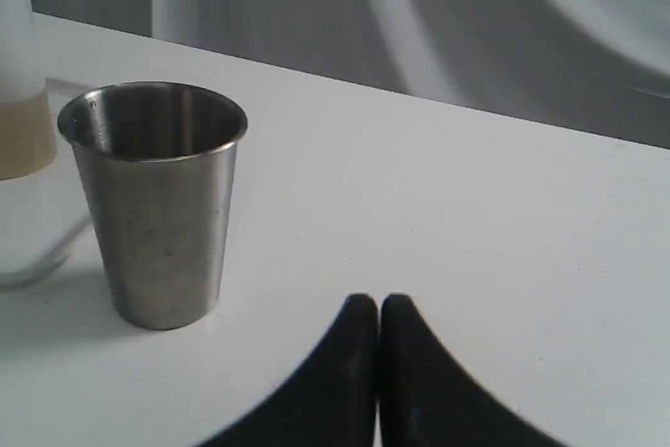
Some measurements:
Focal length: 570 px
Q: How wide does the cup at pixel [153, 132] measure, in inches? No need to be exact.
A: 3 in
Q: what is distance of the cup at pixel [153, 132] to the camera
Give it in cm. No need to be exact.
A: 33 cm
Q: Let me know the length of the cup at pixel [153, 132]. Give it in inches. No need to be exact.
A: 5 in
